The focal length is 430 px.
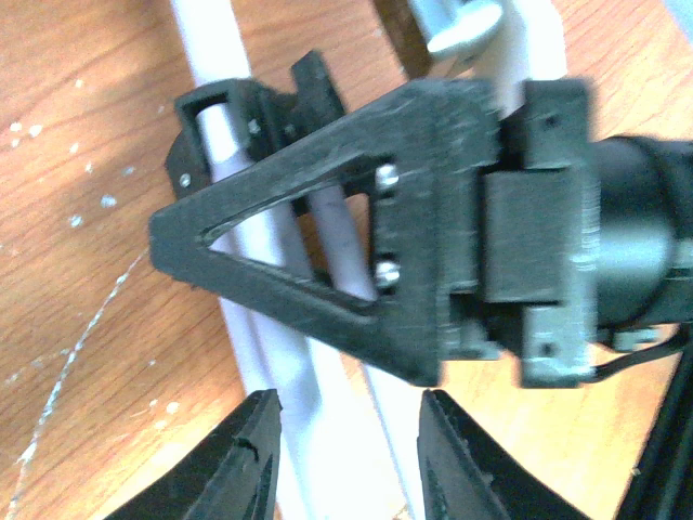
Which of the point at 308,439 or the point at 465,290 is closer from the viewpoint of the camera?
the point at 465,290

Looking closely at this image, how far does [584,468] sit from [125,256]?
246 millimetres

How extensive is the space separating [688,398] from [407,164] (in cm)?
29.8

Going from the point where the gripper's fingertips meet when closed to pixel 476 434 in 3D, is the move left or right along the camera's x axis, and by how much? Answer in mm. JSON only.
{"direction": "right", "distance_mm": 21}

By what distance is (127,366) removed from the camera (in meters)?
0.144

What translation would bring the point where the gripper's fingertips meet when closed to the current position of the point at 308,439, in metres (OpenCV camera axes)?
(-0.011, 0.014, 0.022)

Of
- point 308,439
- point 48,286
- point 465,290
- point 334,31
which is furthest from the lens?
point 334,31

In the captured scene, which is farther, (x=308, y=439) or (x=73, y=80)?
(x=73, y=80)

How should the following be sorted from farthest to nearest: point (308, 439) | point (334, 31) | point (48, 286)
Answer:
point (334, 31), point (48, 286), point (308, 439)

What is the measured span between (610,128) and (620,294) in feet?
0.833

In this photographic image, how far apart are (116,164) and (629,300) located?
0.169 metres

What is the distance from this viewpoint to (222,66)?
0.414 feet

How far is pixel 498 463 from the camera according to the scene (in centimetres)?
6.0

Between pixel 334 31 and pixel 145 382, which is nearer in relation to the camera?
pixel 145 382

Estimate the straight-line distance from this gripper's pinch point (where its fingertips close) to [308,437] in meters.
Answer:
0.028

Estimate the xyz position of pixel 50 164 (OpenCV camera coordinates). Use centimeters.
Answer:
(-10.3, -3.4, 14.7)

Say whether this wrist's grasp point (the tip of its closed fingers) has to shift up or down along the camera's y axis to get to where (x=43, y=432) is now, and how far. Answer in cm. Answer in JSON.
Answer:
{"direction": "down", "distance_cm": 1.9}

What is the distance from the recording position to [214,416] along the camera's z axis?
0.153 meters

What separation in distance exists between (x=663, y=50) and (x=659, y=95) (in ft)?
0.167

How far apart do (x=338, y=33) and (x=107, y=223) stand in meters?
0.145

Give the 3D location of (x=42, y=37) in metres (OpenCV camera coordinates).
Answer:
(-0.111, -0.082, 0.154)

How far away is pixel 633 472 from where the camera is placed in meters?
0.237

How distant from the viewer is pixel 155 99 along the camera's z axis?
0.549ft

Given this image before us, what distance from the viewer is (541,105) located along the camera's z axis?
79 millimetres

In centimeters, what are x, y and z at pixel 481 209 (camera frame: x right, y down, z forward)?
(2.7, -1.0, 8.2)

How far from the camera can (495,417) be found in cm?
20.5

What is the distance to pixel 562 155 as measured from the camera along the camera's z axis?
0.079 metres
